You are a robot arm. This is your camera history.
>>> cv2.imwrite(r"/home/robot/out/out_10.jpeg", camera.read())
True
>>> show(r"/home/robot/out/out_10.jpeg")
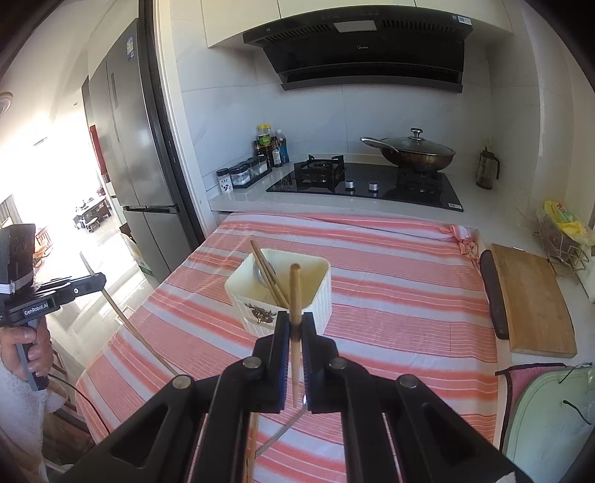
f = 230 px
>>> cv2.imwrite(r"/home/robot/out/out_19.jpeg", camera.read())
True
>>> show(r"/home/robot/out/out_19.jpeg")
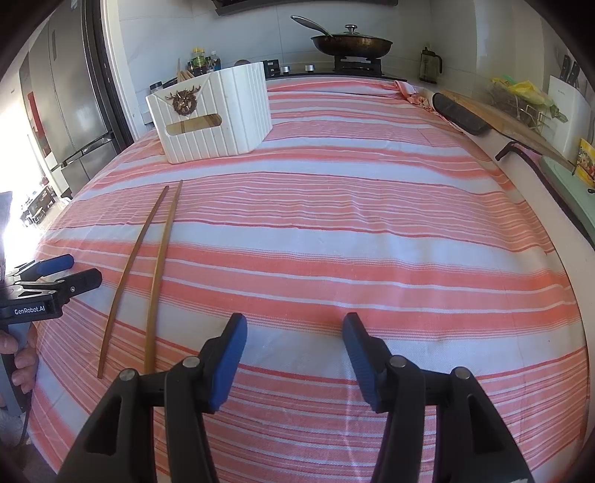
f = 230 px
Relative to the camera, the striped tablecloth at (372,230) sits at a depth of 0.165 meters.
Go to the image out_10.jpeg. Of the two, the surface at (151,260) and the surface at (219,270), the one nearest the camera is the surface at (219,270).
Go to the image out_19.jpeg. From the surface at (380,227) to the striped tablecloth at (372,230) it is 0.008 meters.
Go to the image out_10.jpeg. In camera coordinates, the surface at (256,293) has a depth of 0.439 meters.
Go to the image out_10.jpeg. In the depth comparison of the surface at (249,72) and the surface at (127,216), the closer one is the surface at (249,72).
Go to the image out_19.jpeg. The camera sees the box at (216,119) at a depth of 0.241 meters.
